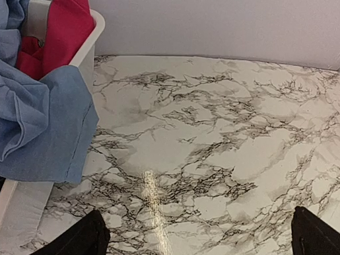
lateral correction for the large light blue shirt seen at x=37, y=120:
left
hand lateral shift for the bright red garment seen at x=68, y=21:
left: 16.7 cm
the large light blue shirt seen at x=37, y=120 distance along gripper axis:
6.0 cm
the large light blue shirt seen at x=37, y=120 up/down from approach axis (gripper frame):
up: 2.1 cm
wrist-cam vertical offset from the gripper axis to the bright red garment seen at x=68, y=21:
up: 8.9 cm
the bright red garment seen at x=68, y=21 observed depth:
24.2 cm
